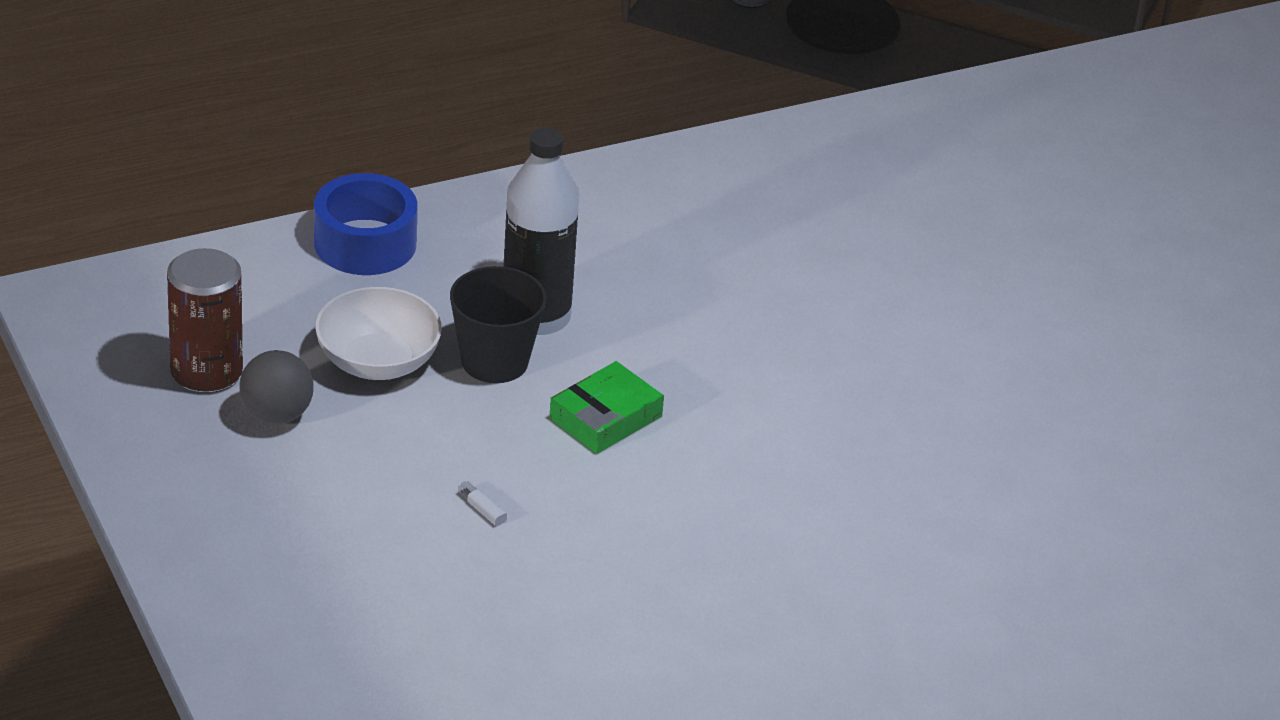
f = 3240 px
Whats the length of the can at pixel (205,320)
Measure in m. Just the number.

0.13

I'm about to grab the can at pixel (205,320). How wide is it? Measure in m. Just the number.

0.06

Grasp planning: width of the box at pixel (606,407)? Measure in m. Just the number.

0.09

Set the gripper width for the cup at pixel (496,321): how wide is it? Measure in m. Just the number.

0.08

